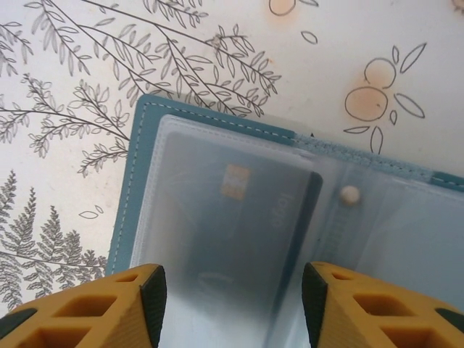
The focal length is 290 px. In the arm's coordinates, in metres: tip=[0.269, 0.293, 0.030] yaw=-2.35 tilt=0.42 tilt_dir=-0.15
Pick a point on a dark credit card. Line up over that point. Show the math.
Dark credit card: at (238, 217)
Going straight down, the gripper lands at: (242, 262)
Error right in the picture: about -0.001 m
Error up in the picture: about 0.017 m
Picture right, in the arm's axes = (cos(yaw), sin(yaw)) = (cos(-2.35), sin(-2.35)) = (-0.703, -0.711)
Picture up, in the arm's axes = (-sin(yaw), cos(yaw)) = (0.711, -0.703)
Move = error right * picture right + error up * picture up = -0.001 * (-0.703, -0.711) + 0.017 * (0.711, -0.703) = (0.013, -0.011) m
Goal = tip + move = (0.269, 0.293) + (0.013, -0.011) = (0.282, 0.282) m
Distance to move = sqrt(0.013^2 + (-0.011)^2) = 0.017 m
Lined up before the move (within 0.02 m)? 0.017 < 0.02, so yes
